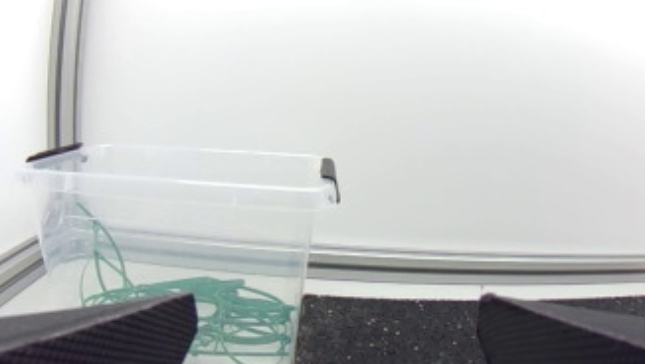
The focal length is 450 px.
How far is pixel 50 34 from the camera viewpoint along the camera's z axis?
542mm

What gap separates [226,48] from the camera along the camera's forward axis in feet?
1.943

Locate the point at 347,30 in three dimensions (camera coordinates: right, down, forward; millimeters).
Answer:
(33, -206, 587)

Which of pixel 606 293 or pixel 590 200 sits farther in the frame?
pixel 590 200

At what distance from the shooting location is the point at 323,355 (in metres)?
0.390

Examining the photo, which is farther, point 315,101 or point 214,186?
point 315,101

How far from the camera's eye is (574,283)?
0.608m

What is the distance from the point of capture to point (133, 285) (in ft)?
1.154

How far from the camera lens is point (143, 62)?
1.955 ft

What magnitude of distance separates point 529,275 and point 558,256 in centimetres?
7.3

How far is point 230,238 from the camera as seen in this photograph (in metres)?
0.335

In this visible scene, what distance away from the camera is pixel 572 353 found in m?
0.065

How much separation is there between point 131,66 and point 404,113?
39.9cm

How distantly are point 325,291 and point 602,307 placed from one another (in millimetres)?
368

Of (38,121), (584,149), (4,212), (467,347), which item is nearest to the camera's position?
(467,347)

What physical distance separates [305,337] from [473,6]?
48.8 centimetres

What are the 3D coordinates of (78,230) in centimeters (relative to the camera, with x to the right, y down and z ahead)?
(-20.5, 4.0, 33.6)

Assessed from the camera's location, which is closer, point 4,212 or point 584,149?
point 4,212

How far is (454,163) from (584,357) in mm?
580

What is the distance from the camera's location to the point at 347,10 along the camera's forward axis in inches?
22.90

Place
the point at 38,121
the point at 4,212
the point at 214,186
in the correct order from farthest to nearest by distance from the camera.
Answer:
the point at 38,121
the point at 4,212
the point at 214,186

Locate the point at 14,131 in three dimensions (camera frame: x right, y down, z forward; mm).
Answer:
(-405, -67, 488)

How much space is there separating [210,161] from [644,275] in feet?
2.325
